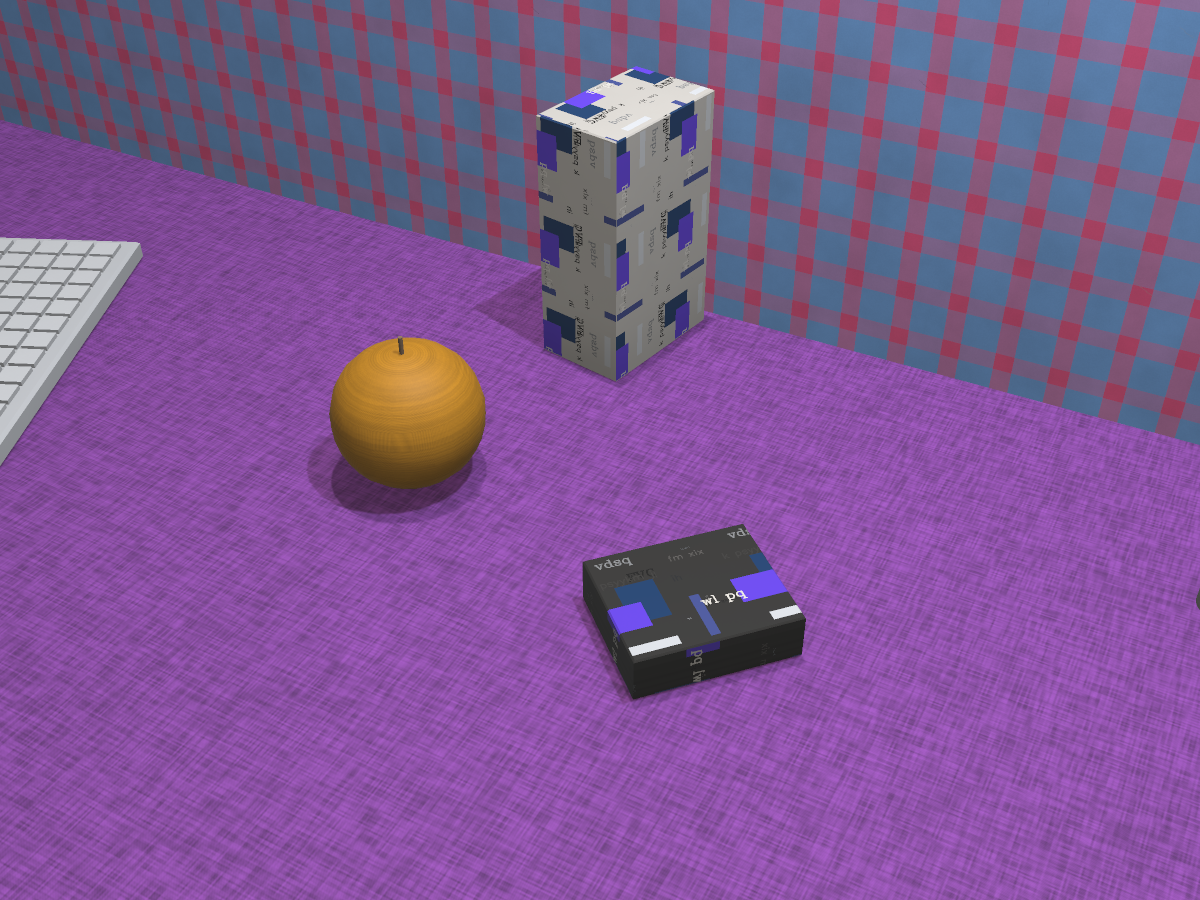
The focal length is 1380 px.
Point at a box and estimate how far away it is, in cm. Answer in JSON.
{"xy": [691, 610], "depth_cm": 64.8}
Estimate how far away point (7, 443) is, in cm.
78.3
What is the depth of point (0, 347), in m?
0.85
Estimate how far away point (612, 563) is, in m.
0.67
